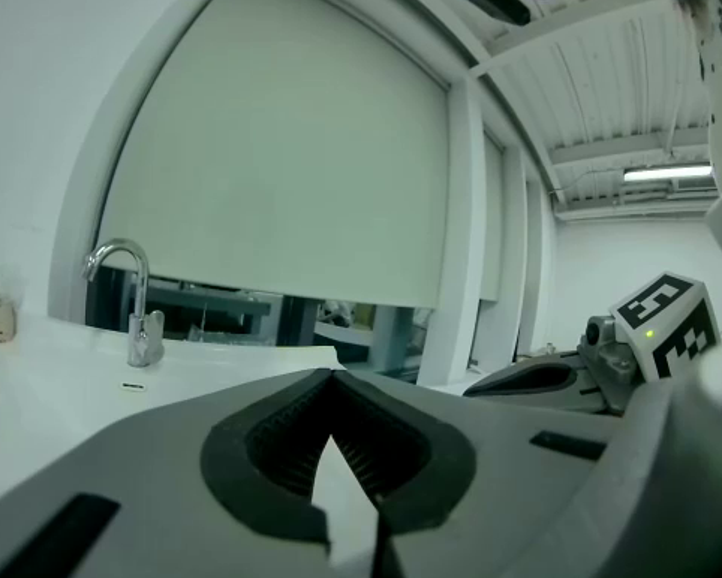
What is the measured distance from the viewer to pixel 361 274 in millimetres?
930

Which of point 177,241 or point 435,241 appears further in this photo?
point 435,241

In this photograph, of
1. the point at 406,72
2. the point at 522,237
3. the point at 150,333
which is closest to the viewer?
the point at 150,333

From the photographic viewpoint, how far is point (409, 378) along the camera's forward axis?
4.996ft

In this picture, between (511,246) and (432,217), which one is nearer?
(432,217)

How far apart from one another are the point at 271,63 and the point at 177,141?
48.4 centimetres

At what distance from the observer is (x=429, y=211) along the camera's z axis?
1.157m

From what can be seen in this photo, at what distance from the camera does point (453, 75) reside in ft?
3.652

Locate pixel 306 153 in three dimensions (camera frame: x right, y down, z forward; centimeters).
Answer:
(-18.9, -48.9, 70.5)

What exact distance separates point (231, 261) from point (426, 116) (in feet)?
4.320

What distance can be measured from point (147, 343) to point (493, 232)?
204.9 cm

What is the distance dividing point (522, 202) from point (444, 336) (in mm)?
1422

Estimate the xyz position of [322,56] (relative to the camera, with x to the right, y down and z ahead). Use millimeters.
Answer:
(-131, -1003, 661)

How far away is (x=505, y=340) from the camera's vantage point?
174.7 centimetres

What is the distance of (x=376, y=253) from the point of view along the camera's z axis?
965mm

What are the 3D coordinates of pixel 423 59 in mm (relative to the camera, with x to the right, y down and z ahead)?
(468, -1457, 1012)

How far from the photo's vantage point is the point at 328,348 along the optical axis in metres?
0.665

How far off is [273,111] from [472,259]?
1.185 metres

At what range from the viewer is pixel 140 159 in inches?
15.37

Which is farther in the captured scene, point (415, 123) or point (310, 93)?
point (415, 123)

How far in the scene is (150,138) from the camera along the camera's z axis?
0.392 metres

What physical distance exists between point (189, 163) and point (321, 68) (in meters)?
0.695

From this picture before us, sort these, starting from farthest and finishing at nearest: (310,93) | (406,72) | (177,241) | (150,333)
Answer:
(406,72) → (310,93) → (177,241) → (150,333)
